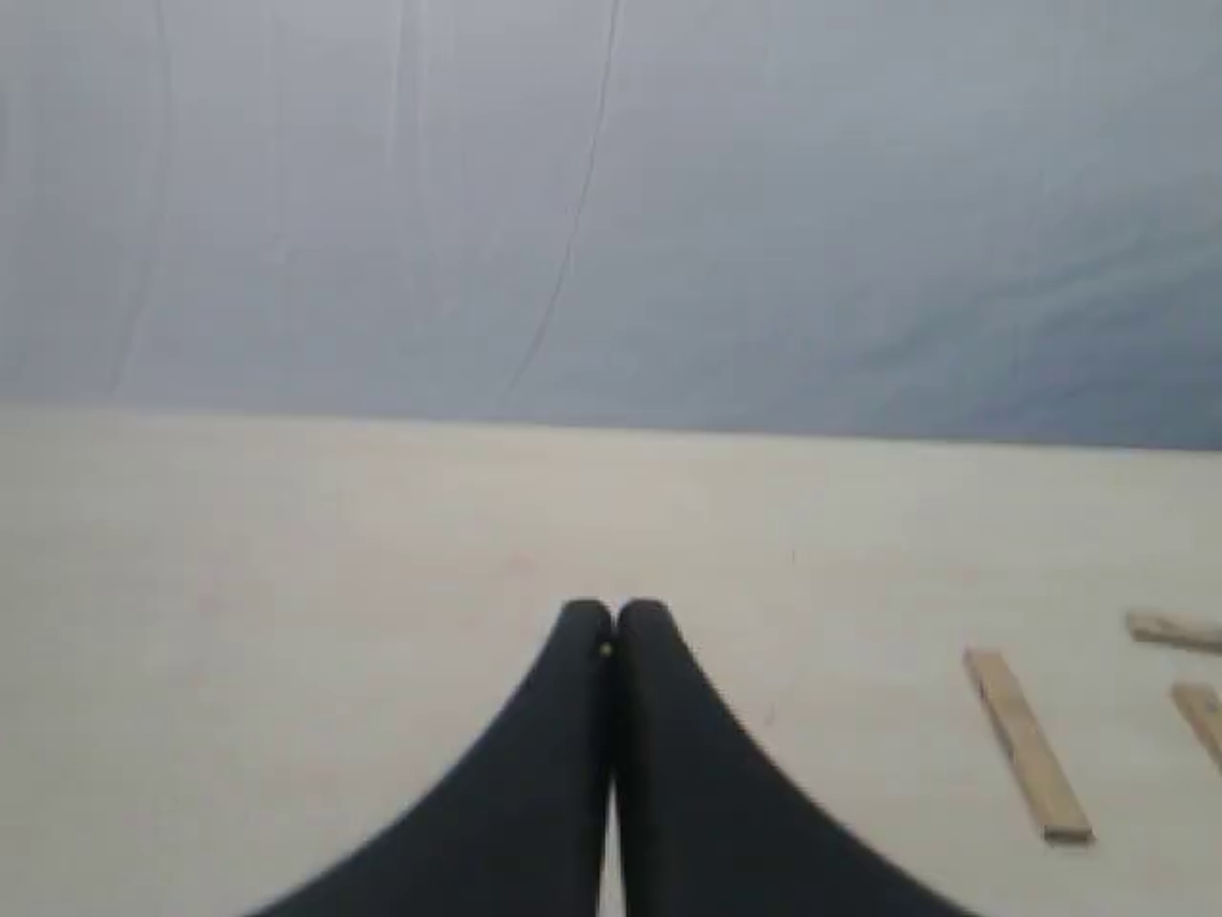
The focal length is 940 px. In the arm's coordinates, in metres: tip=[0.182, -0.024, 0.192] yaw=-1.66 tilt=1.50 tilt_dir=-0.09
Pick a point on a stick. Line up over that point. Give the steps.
Stick: pixel (1026, 744)
Spot straight below the gripper: below the image
Offset right in the image: about 0.202 m
Offset up in the image: about 0.234 m
Image right, in the arm's axes = (cos(yaw), sin(yaw)) = (cos(-1.66), sin(-1.66)) = (-0.089, -0.996)
Image up, in the arm's axes = (-sin(yaw), cos(yaw)) = (0.996, -0.089)
Move = offset right * image right + offset up * image up = 0.202 * (-0.089, -0.996) + 0.234 * (0.996, -0.089) = (0.215, -0.222) m
Goal = tip + move = (0.182, -0.024) + (0.215, -0.222) = (0.397, -0.246) m
Length of the move = sqrt(0.215^2 + (-0.222)^2) = 0.309 m
Lined up before the move (within 0.02 m)? 0.309 >= 0.02, so no
